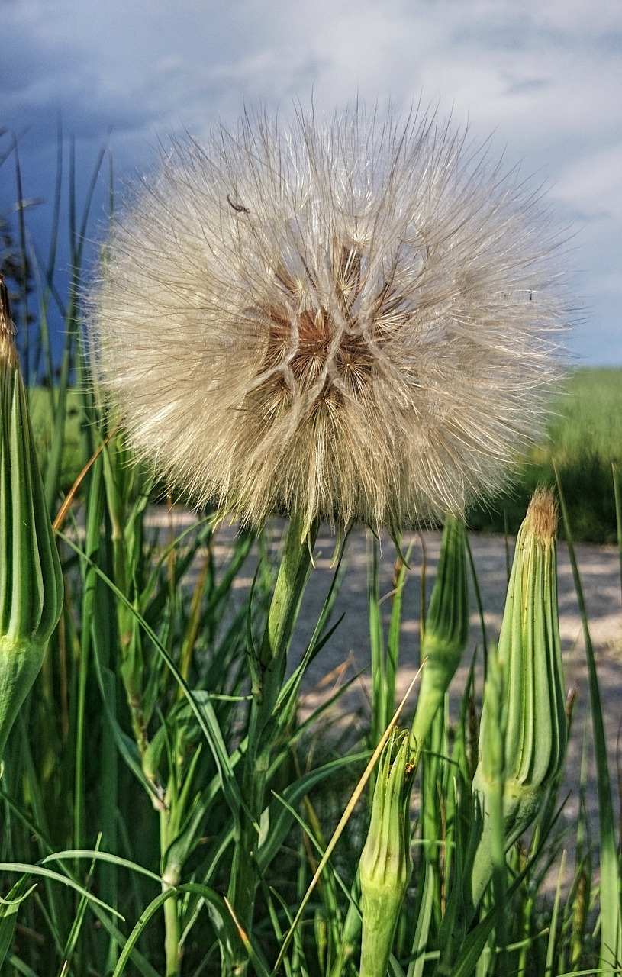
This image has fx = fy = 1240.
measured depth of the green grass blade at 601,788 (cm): 21
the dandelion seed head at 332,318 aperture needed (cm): 8
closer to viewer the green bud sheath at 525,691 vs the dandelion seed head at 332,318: green bud sheath
